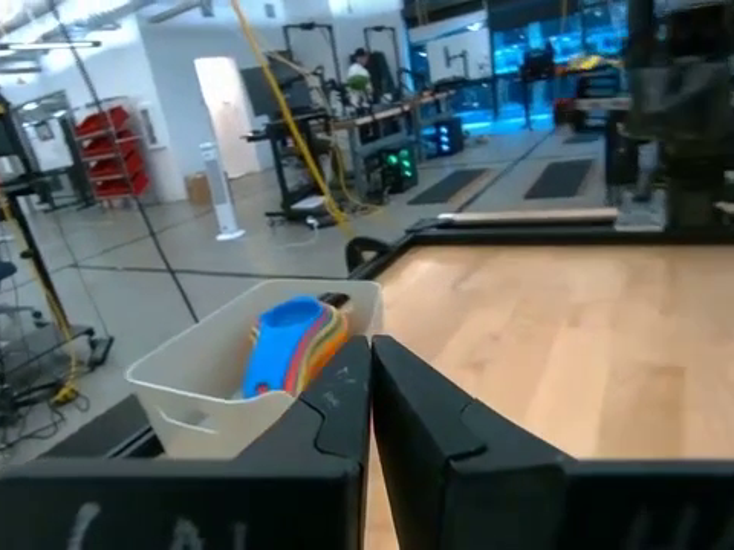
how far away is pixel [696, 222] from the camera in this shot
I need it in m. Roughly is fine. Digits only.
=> 0.62
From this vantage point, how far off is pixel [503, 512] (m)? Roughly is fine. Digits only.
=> 0.05
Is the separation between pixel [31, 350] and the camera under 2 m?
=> No.
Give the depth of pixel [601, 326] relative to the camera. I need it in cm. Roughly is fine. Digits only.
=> 48
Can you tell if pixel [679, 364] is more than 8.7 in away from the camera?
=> Yes.
